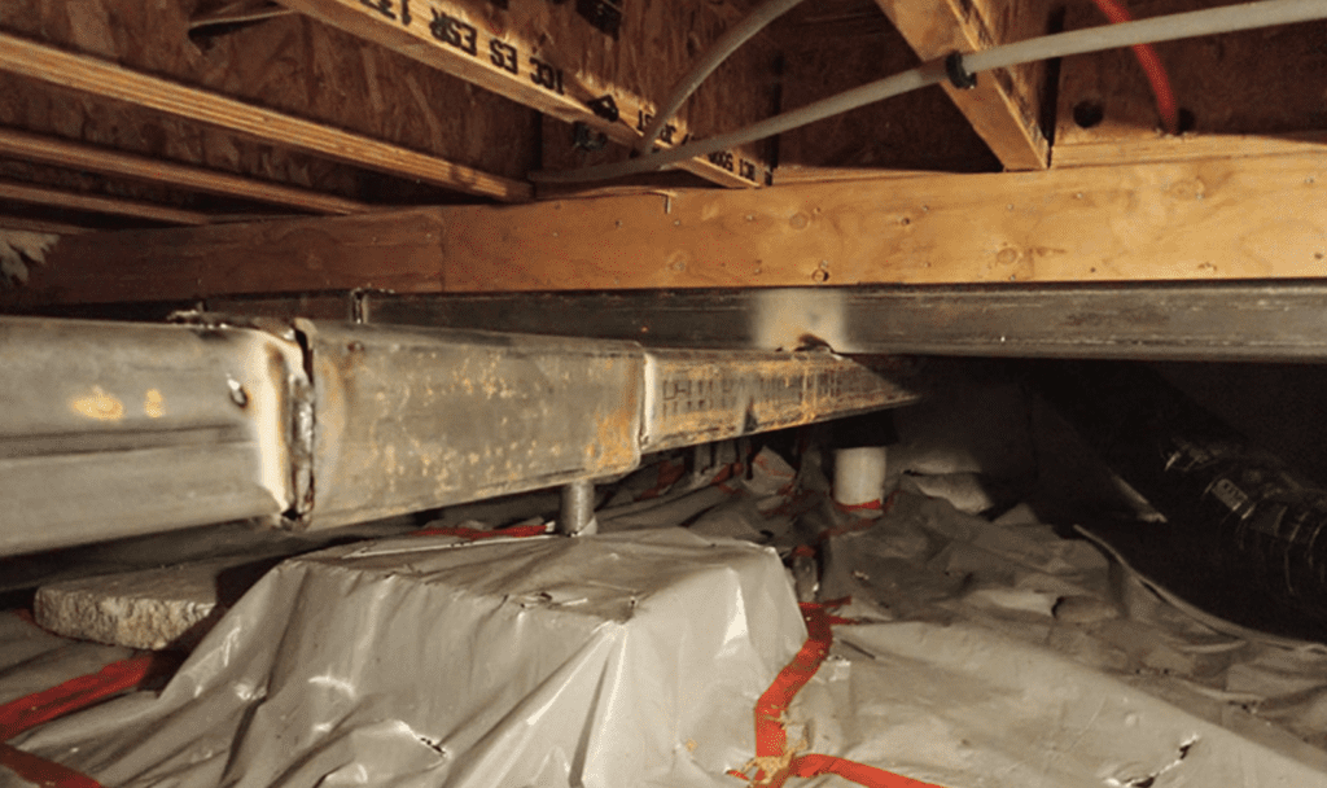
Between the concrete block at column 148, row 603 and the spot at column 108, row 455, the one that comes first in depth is the spot at column 108, row 455.
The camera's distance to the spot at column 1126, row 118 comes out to 114.8 cm.
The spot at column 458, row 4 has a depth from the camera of 81.7 cm.
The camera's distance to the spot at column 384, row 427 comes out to 59.4 cm.
